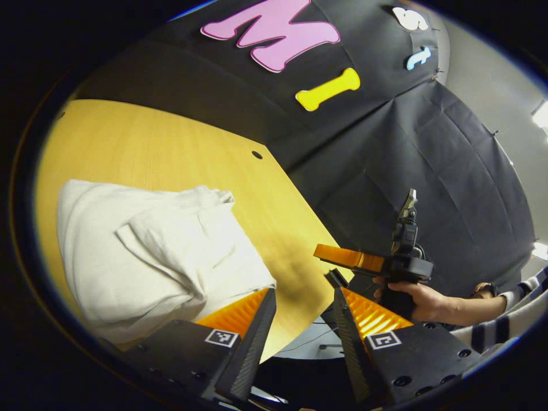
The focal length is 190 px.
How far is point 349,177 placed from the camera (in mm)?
840

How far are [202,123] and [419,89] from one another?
99.9 cm

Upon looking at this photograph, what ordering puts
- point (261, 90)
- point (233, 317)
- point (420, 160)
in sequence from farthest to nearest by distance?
1. point (420, 160)
2. point (261, 90)
3. point (233, 317)

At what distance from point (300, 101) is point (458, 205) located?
38.32 inches

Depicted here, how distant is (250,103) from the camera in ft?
1.72

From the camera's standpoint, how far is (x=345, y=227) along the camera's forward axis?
955 mm

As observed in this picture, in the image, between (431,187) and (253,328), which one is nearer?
(253,328)

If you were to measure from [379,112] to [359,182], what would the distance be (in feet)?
1.41

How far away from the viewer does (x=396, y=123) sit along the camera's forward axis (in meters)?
0.64

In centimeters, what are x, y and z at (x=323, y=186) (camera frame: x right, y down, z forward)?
(25.1, -11.1, 89.5)

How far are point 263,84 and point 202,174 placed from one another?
14.48 inches

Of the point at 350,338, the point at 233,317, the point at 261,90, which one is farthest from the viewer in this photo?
the point at 261,90

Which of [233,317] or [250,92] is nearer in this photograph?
[233,317]

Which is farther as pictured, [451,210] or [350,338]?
[451,210]

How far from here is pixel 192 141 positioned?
18.95 inches

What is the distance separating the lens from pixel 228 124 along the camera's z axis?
0.59 meters

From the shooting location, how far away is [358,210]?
2.955 feet

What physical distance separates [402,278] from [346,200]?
75.6cm

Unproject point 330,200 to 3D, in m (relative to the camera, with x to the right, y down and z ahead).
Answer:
(0.305, -0.034, 0.951)

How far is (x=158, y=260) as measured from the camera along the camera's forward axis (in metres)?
0.17

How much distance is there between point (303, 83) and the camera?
1.564 feet

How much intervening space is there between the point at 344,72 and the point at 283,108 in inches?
10.74

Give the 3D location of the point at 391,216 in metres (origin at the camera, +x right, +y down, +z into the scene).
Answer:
(0.612, 0.066, 0.816)
